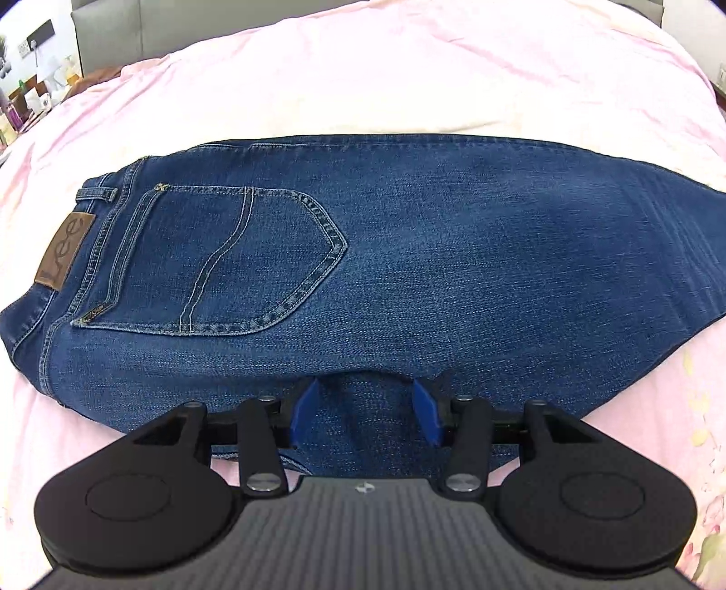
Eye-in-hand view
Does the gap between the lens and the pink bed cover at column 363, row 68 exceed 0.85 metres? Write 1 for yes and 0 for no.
0
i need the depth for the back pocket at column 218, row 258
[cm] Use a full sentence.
The estimated depth of the back pocket at column 218, row 258 from the camera is 19.8 centimetres.
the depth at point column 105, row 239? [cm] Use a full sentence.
The z-distance from the camera to point column 105, row 239 is 21.3 centimetres.
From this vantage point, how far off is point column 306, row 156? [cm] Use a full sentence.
From the lens, point column 306, row 156 is about 23.7 centimetres away.
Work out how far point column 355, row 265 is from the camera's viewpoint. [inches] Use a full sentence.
Point column 355, row 265 lies at roughly 7.3 inches from the camera.
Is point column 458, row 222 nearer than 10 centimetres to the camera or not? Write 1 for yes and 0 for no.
0
